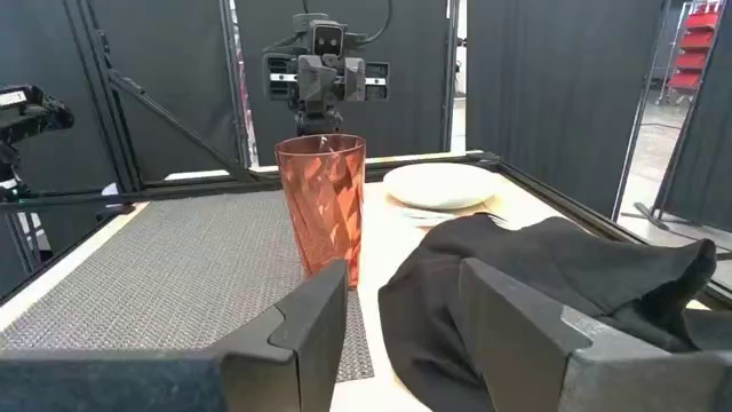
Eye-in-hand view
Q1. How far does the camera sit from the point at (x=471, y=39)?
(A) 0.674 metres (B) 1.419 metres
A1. B

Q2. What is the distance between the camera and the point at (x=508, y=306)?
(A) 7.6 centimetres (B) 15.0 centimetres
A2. A

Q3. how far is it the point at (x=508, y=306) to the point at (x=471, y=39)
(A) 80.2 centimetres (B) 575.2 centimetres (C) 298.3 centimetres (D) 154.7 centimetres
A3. D

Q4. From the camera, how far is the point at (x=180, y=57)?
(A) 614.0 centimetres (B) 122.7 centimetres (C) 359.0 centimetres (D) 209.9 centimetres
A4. B

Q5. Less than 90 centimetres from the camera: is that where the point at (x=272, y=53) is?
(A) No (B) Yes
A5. B

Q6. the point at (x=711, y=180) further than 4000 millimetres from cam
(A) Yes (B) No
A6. B

